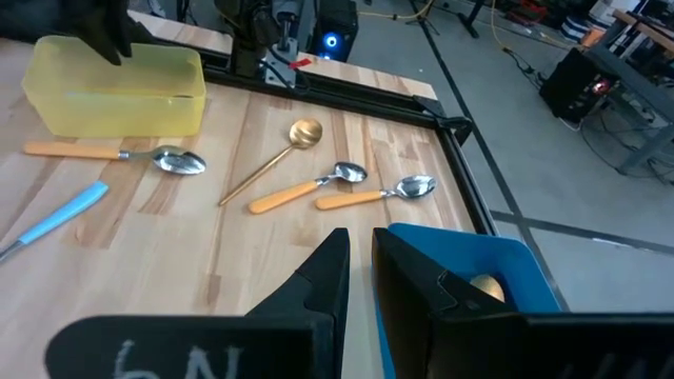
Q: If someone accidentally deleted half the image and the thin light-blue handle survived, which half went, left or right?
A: Right.
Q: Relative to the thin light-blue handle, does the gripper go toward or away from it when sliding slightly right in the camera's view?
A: Away from.
